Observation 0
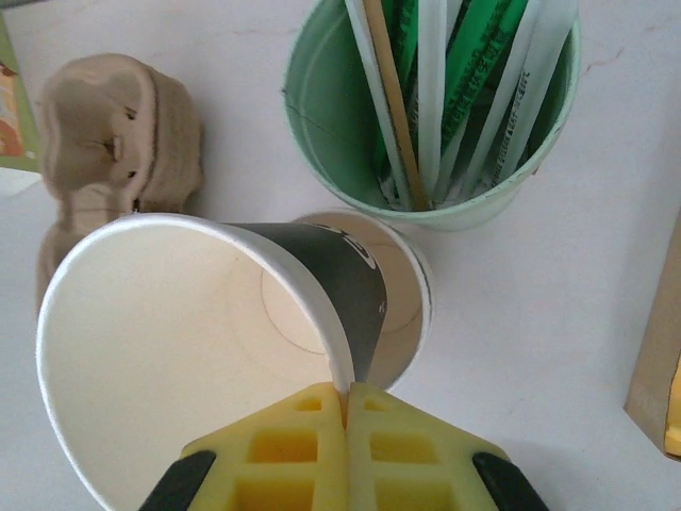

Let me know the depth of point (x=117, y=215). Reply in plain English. That's 11.4 in.
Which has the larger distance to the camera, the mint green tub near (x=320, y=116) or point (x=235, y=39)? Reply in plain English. Point (x=235, y=39) lies farther out.
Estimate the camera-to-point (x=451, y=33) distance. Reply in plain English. 6.5 in or so.
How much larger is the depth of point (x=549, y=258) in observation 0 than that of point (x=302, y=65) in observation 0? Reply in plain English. About 4.2 in.
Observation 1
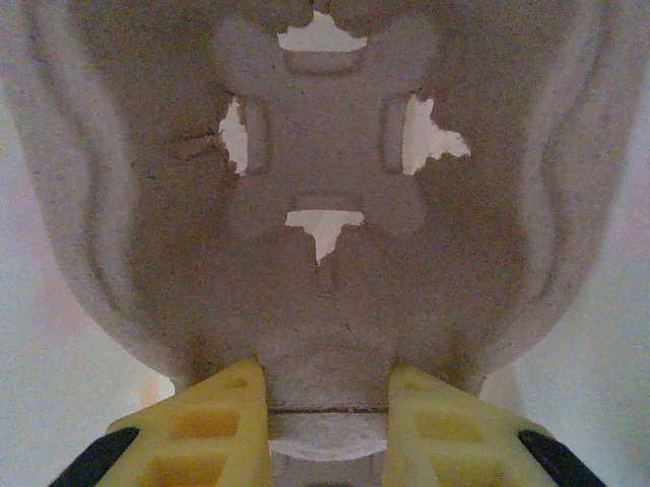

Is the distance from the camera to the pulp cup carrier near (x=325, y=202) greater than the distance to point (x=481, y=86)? yes
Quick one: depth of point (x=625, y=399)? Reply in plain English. Point (x=625, y=399) sits about 10.7 in away.
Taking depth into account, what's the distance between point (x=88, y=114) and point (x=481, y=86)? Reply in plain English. roughly 3.0 in
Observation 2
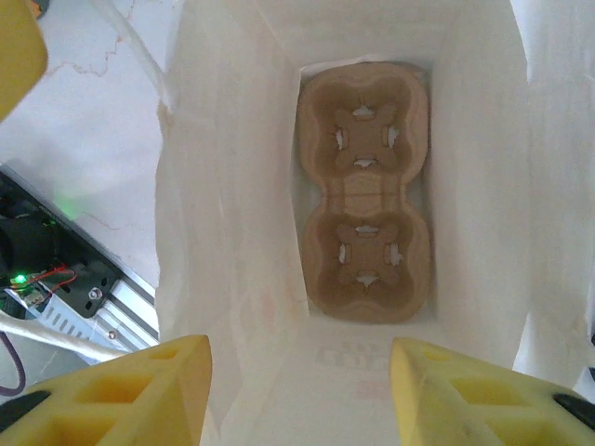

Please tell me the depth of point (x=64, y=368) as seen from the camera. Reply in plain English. 16.9 in.
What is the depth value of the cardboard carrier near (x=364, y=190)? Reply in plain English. I'd say 12.3 in.
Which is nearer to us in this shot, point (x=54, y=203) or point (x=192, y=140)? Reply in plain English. Point (x=192, y=140) is nearer the lens.
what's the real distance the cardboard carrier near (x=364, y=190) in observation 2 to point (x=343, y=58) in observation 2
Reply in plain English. Roughly 4.3 in.
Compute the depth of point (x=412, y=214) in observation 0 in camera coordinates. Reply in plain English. Close to 6.0 in.
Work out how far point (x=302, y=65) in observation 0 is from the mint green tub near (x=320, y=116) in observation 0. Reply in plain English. 1.0 in
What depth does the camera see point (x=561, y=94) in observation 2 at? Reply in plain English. It's roughly 4.6 in from the lens.
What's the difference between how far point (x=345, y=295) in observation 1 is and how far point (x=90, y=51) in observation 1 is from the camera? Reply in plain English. Point (x=345, y=295) in observation 1 sits 1.0 in further back.
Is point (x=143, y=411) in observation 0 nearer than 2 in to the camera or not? no
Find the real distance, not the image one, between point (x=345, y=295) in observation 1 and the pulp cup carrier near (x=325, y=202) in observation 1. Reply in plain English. roughly 1.2 in
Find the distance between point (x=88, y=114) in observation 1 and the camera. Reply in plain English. Approximately 2.7 in.
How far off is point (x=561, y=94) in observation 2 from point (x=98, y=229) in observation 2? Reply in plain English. Roughly 16.6 in in a straight line.
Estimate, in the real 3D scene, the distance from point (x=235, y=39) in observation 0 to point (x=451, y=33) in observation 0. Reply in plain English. ~9.6 in
